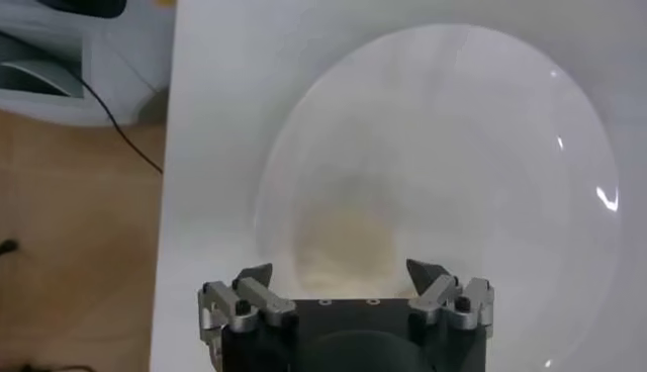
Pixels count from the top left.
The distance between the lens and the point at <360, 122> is 26.6 centimetres.
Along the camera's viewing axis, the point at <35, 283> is 100.2 centimetres out.
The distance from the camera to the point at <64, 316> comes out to 102.1 centimetres.
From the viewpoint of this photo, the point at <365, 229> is 27.9 centimetres away.
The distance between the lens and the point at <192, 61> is 25.4 centimetres.
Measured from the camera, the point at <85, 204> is 99.9 centimetres away.
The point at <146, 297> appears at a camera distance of 104.7 centimetres.
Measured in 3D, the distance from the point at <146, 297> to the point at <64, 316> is 24.6 centimetres.
